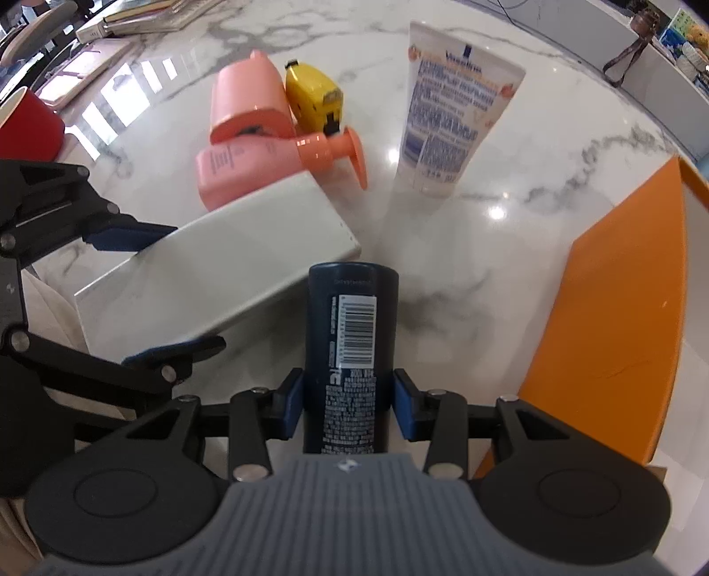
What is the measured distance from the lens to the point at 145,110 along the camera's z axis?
23.9 cm

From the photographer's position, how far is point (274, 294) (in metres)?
0.156

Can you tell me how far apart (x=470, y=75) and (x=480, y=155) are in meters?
0.107

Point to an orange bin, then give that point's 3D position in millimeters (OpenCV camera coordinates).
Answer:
(621, 337), at (111, 16, 101)

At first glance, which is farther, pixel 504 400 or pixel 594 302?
pixel 594 302

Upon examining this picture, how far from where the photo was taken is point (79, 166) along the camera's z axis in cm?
11.1

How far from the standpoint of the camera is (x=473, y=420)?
0.086 metres

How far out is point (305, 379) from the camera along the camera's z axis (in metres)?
0.130

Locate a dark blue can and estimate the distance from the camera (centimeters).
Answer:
(350,337), 12.5 centimeters

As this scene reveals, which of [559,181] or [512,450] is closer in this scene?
[512,450]

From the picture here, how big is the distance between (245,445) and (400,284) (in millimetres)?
143

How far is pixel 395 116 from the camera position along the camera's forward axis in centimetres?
22.8

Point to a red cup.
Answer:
(29, 123)

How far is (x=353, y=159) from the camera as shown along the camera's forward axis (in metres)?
0.190

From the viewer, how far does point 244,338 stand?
0.183 m

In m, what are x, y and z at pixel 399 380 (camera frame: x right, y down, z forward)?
(0.019, 0.032, 0.126)

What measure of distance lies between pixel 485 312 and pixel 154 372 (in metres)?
0.174

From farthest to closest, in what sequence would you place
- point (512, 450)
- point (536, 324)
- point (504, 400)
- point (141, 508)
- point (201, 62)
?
point (201, 62)
point (536, 324)
point (504, 400)
point (512, 450)
point (141, 508)

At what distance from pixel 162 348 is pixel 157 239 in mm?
64

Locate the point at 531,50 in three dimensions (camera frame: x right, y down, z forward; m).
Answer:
(0.221, -0.301, 0.272)
